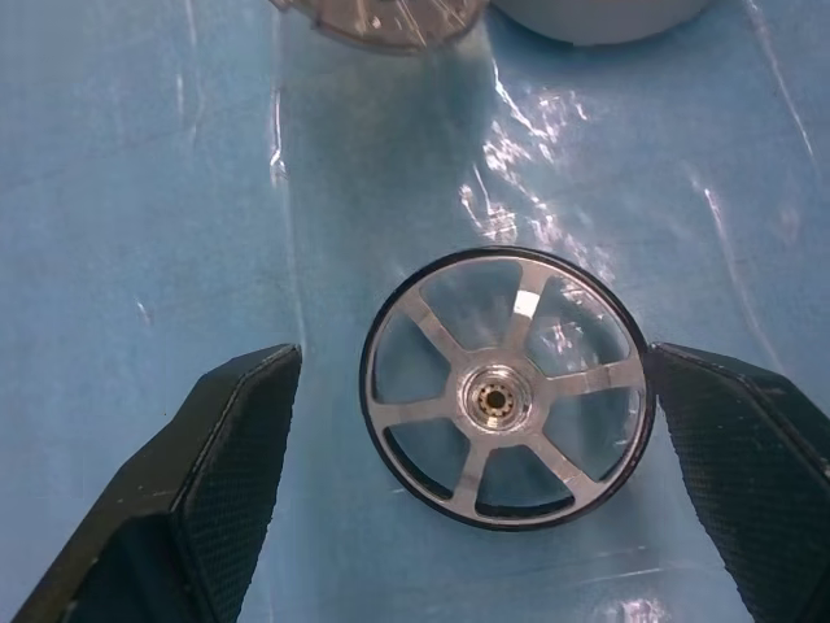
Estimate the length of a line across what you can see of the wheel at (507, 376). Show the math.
Actual size ~ 7.7 cm
Edge pixels: (507, 248), (507, 528)
Size in the image = 528 - 248 = 280 px
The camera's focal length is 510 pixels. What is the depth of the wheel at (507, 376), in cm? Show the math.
Depth = focal length * actual size / size in the image = 510 * 7.7 / 280 = 14.0 cm
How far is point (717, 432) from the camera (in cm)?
8.0
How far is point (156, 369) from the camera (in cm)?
19.6
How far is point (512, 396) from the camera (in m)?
0.14
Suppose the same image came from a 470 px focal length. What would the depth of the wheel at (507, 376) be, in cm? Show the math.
Depth = focal length * actual size / size in the image = 470 * 7.7 / 280 = 12.9 cm
